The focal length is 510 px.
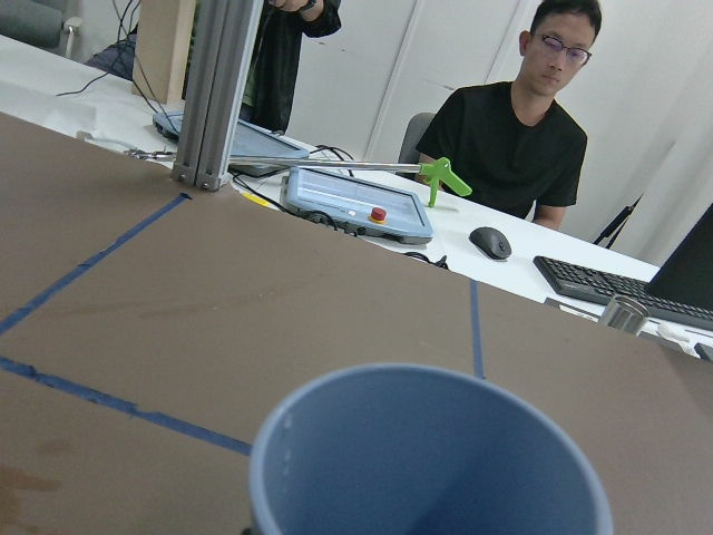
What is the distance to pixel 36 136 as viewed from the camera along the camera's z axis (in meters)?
0.692

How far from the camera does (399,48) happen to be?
2408 millimetres

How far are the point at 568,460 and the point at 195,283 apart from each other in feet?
1.353

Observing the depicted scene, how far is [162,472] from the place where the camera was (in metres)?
0.328

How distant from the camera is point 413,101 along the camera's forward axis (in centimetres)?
250.3

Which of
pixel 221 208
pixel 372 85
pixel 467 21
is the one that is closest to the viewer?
pixel 221 208

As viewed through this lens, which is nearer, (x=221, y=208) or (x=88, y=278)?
(x=88, y=278)

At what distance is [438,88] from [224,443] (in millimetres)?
2362

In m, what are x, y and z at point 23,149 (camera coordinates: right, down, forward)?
(-0.420, -0.146, 0.646)

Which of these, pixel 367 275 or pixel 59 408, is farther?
pixel 367 275

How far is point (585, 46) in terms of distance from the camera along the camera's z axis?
1360 millimetres

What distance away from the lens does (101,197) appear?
1.983 feet

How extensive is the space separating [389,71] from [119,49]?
134.1 centimetres

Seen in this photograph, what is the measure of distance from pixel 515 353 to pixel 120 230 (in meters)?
0.456

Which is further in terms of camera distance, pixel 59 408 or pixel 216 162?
pixel 216 162

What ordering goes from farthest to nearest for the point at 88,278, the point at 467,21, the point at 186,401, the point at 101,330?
the point at 467,21
the point at 88,278
the point at 101,330
the point at 186,401

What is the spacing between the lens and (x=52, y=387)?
357mm

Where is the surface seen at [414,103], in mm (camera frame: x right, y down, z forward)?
(277, -790, 2502)

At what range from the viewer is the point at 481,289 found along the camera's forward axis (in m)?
0.698

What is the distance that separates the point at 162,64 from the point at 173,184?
729mm

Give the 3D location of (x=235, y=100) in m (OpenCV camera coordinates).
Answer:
(-0.152, -0.205, 0.641)

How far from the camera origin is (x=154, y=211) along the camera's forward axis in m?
0.613

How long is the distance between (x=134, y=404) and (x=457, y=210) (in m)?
1.027
